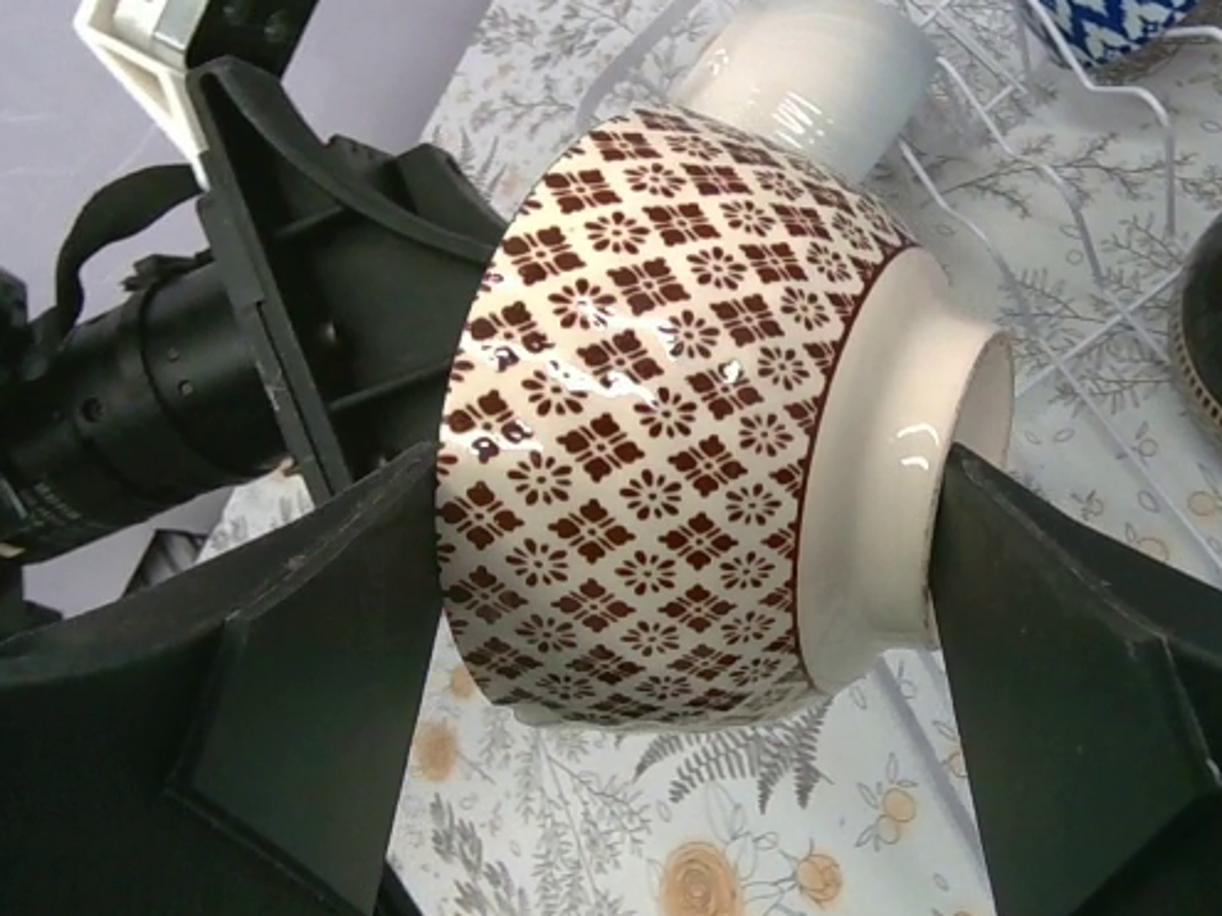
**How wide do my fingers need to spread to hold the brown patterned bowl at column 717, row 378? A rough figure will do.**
~0.07m

